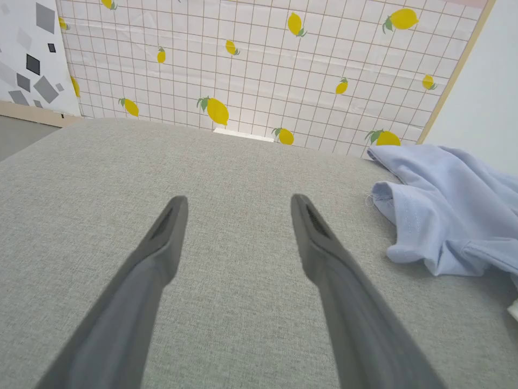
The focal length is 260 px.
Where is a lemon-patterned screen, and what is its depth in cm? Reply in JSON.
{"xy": [264, 65], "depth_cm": 82.7}
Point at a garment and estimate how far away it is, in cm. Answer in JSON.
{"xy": [468, 216], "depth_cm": 29.8}
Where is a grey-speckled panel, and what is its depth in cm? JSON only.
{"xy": [4, 54], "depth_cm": 99.7}
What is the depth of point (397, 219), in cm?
25.0
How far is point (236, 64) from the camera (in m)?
0.85
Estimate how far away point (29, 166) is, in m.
0.32
